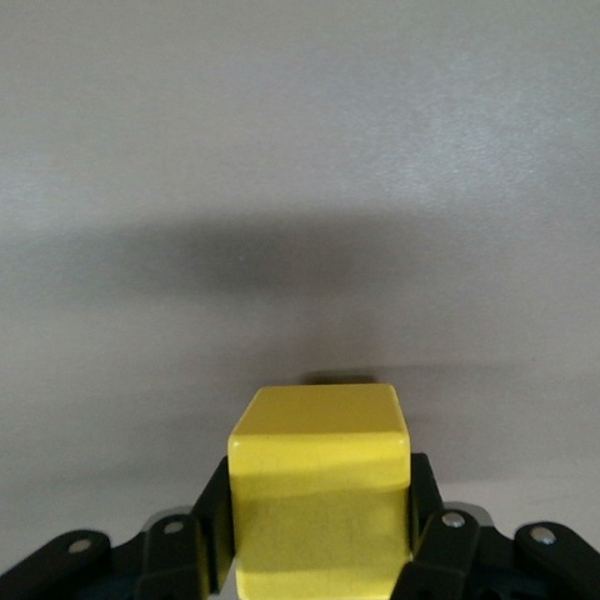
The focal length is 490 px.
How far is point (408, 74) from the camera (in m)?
0.163
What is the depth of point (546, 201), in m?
0.171
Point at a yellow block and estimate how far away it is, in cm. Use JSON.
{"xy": [319, 453], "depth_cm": 12.9}
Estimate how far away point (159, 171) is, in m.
0.171
